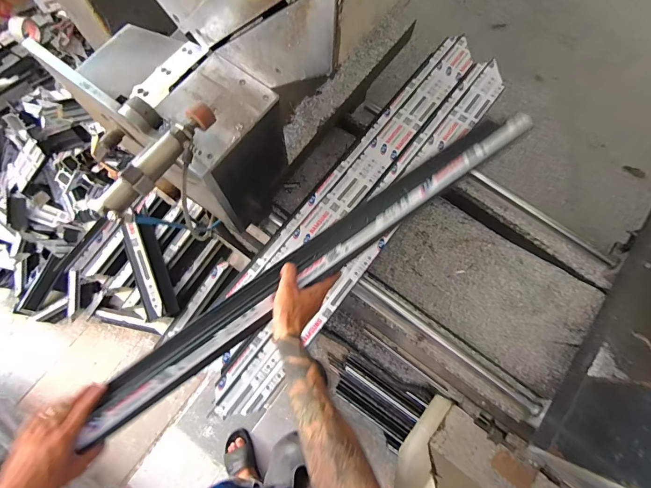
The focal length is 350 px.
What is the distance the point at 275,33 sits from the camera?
50.5cm

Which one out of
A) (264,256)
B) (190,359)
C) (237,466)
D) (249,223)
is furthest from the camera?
(237,466)

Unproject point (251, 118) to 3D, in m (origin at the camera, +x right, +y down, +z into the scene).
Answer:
(-0.128, -0.218, 0.613)

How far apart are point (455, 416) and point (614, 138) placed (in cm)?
137.7

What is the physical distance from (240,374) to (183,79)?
574 millimetres

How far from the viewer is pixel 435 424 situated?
3.028 feet

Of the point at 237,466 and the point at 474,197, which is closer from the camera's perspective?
the point at 474,197

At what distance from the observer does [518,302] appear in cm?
99.6

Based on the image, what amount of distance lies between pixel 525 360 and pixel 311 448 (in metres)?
0.778

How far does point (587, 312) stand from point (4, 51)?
2.083 m

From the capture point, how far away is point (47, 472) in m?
0.441

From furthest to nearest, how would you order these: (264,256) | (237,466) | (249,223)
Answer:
(237,466) → (249,223) → (264,256)

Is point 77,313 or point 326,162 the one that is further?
point 77,313

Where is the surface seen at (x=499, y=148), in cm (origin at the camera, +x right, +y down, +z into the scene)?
(31.1, -17.1, 62.9)

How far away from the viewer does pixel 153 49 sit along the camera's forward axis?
2.440ft

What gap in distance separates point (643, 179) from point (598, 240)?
0.538 metres

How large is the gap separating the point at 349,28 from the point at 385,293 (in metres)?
0.623

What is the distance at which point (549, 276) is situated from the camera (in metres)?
1.005

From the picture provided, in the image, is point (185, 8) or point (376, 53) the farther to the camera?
point (376, 53)

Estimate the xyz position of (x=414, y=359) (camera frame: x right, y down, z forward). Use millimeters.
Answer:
(242, 316, 960)

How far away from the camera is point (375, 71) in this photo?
3.228 ft

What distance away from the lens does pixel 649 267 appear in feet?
2.653

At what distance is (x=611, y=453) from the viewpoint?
60.3 centimetres
